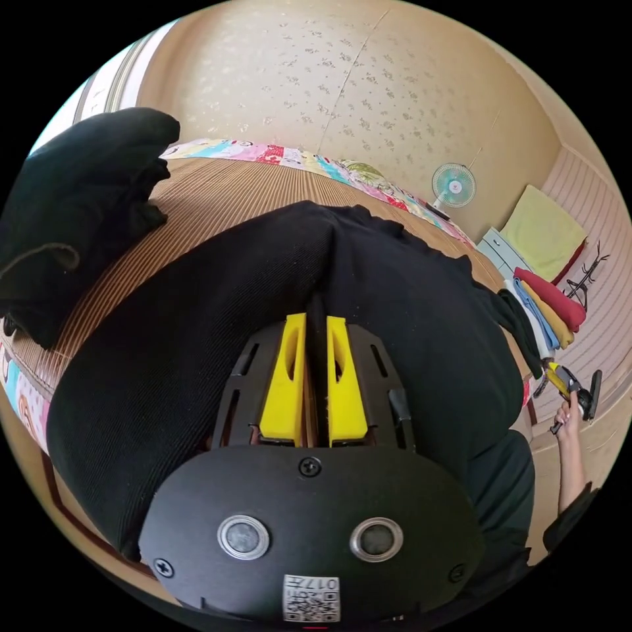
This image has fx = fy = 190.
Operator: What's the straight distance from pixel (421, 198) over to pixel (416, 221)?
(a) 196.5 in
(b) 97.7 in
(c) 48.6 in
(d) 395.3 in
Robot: c
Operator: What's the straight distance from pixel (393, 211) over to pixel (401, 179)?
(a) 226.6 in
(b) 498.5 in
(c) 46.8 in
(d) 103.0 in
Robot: c
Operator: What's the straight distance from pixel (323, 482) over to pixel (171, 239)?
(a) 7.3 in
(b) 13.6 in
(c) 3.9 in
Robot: b
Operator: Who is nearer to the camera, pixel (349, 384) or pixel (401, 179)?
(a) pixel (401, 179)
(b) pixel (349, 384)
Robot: b
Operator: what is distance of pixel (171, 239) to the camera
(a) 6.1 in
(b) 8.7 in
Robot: b
